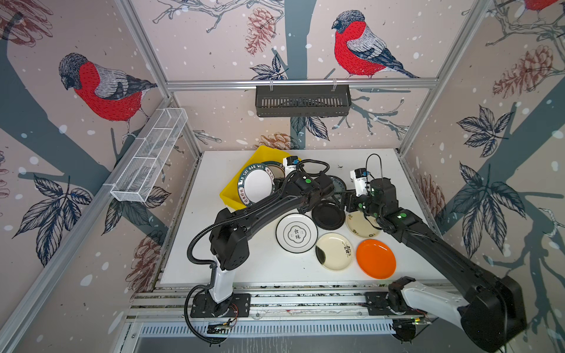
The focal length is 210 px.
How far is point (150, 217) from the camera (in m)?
0.87
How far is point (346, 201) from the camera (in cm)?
72.2
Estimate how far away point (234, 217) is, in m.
0.49
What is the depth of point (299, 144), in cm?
126.9
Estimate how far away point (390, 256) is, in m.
0.85
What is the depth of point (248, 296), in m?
0.76
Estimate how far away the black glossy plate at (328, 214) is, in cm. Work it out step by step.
Endpoints: (311, 214), (345, 214)
True span ≈ 15.2 cm
Span in pixels = 345 - 311 = 34 px
Depth = focal length · true span / span in pixels = 210 · 15.2 / 34 = 93.9 cm
